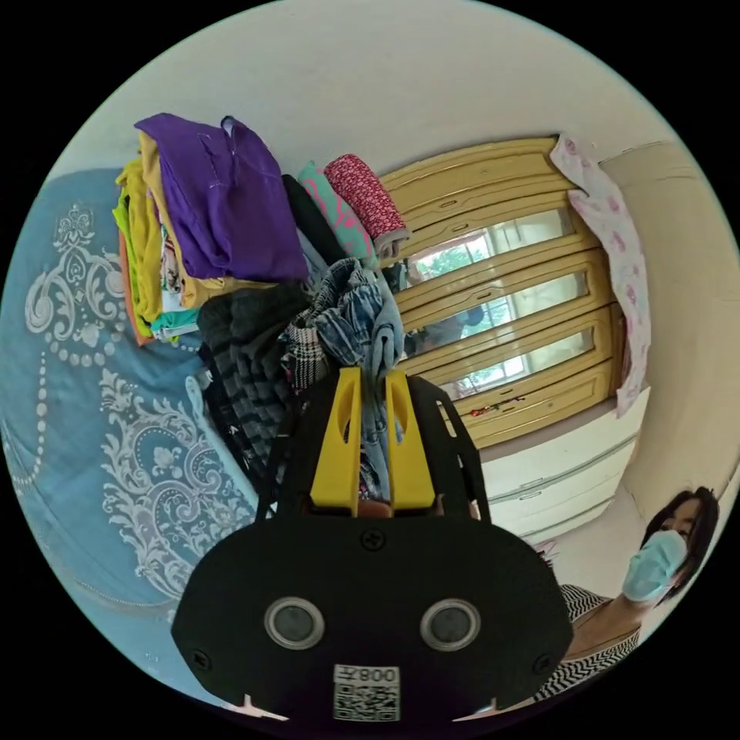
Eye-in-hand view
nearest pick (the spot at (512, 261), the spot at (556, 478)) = The spot at (512, 261).
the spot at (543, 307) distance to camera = 106.9 centimeters.
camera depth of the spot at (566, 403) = 121.7 centimeters.
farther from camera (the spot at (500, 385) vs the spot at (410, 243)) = The spot at (500, 385).
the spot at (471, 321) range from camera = 119.2 centimeters.
